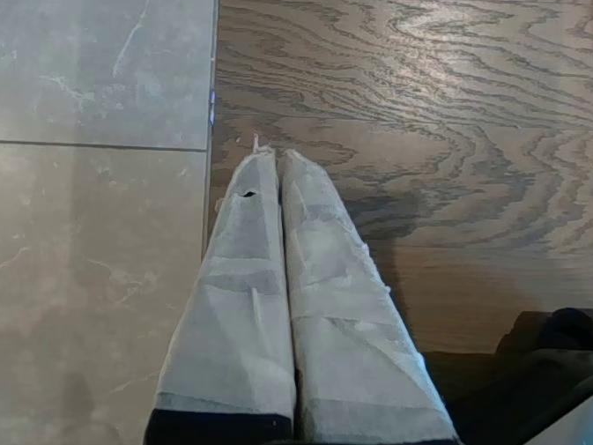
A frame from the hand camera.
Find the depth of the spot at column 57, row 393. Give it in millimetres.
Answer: 589 mm
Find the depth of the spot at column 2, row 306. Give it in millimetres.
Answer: 577 mm
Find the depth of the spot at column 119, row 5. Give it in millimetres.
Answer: 565 mm
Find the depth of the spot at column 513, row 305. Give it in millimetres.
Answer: 628 mm
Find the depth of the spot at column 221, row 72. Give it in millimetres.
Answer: 581 mm
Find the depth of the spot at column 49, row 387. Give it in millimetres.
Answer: 588 mm
